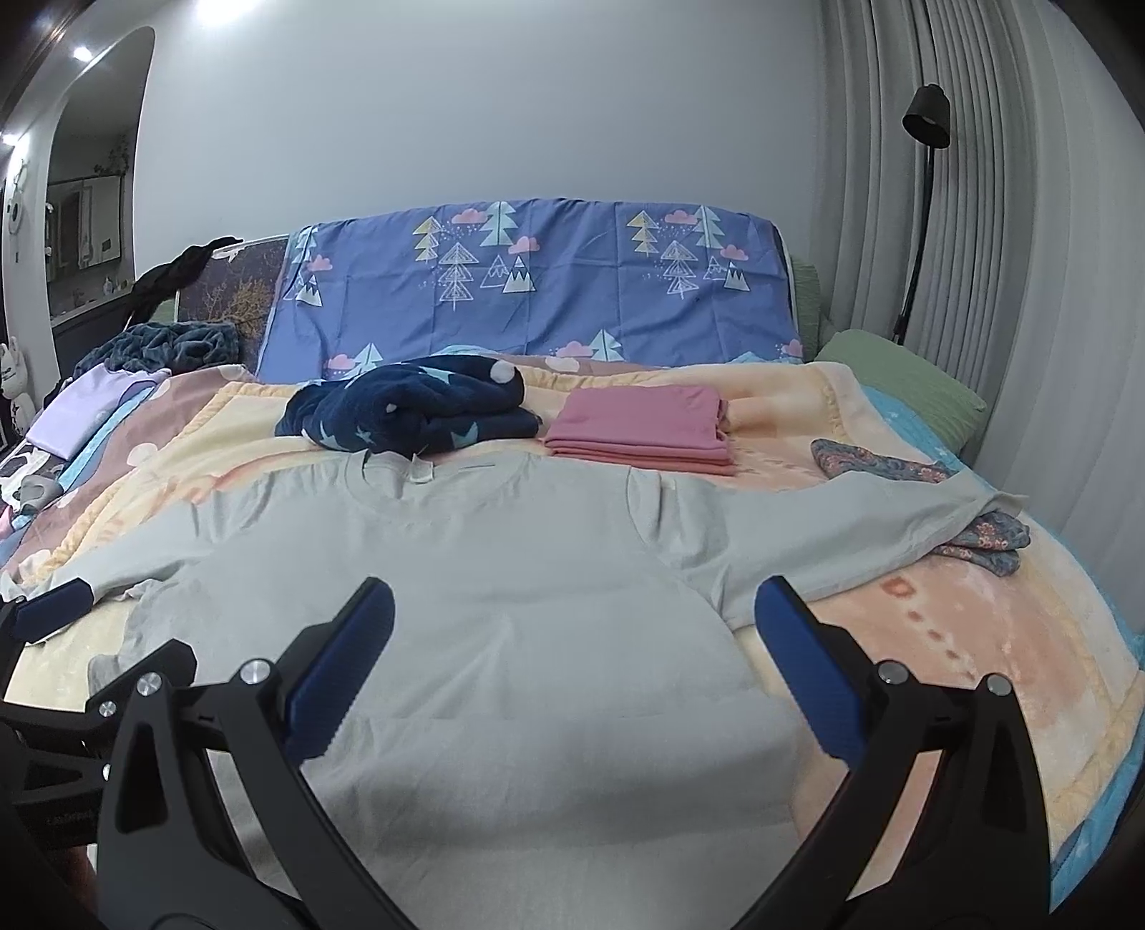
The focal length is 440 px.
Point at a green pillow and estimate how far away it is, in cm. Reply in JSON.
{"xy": [884, 366], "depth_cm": 83.6}
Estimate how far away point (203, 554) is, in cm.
26.8
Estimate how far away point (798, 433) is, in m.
0.62
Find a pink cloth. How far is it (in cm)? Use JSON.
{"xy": [665, 428], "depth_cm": 49.5}
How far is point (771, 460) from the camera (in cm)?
50.5
